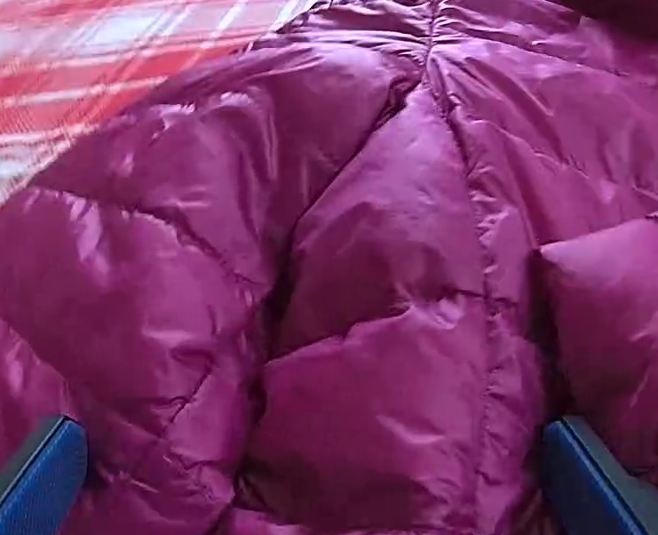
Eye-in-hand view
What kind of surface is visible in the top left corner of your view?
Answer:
A plaid cloth
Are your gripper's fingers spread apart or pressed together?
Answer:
Spread apart
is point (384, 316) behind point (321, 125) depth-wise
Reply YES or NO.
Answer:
NO
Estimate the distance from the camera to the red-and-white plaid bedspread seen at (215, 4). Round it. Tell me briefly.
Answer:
It's 34 centimeters away.
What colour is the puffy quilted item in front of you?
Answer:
The puffy quilted item is a shiny purple-magenta.
